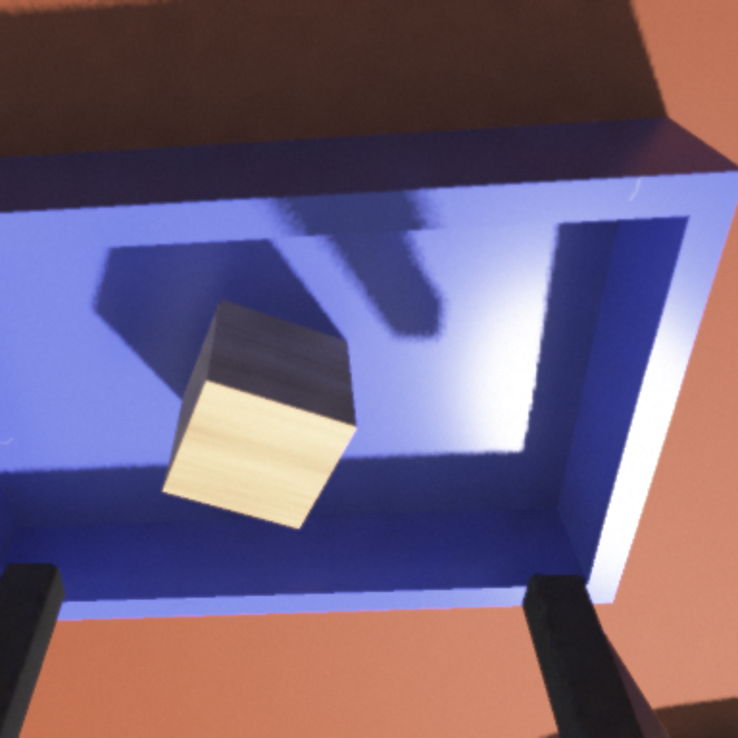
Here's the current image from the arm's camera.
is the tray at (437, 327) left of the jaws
no
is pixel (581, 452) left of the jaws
no
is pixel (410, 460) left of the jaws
no
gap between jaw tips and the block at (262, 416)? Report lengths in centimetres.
roughly 2.7 centimetres
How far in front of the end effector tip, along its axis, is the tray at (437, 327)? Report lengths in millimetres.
I'd say 32 millimetres.
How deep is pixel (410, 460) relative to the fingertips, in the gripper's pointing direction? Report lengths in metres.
About 0.032 metres, forward only.
